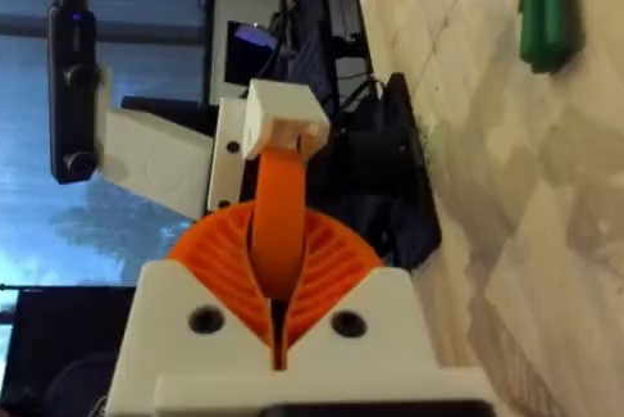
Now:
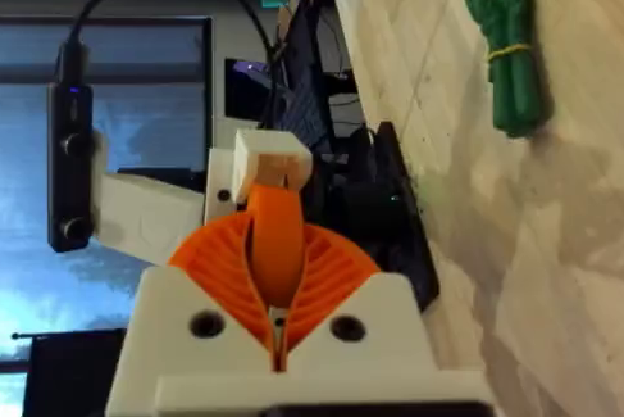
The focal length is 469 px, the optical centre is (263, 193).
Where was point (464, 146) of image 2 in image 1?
[481, 91]
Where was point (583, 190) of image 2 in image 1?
[610, 119]
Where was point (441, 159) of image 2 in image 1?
[454, 106]
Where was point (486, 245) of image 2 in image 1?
[497, 189]
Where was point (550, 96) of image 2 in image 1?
[582, 25]
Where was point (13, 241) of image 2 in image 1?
[3, 196]
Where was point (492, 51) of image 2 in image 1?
out of view
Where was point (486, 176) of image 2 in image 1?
[502, 118]
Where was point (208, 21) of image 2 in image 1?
out of view
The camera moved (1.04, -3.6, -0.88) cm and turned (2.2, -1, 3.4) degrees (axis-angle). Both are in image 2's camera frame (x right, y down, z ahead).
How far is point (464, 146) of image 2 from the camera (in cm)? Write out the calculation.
Same point in image 1: (481, 91)
Lens distortion: small
With the camera's turn undone = (481, 91) rotated by (-2.2, 1, -3.4) degrees = (483, 96)
Shift in y = 96 - 146 = -50 px
Pixels from centre = 96 - 193 = -97 px
Depth = (focal length × move down - pixels from centre × move ahead) / shift = (469 × (-3.6) - (-97) × (-0.88)) / (-50) = (-1688.4 - 85.36) / (-50) = -1773.76 / (-50) = 35.5 cm
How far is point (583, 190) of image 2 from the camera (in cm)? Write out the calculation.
Same point in image 1: (610, 119)
Lens distortion: small
With the camera's turn undone = (610, 119) rotated by (-2.2, 1, -3.4) degrees = (616, 116)
Shift in y = 116 - 190 = -74 px
Pixels from centre = 116 - 193 = -77 px
Depth = (focal length × move down - pixels from centre × move ahead) / shift = (469 × (-3.6) - (-77) × (-0.88)) / (-74) = (-1688.4 - 67.76) / (-74) = -1756.16 / (-74) = 23.7 cm
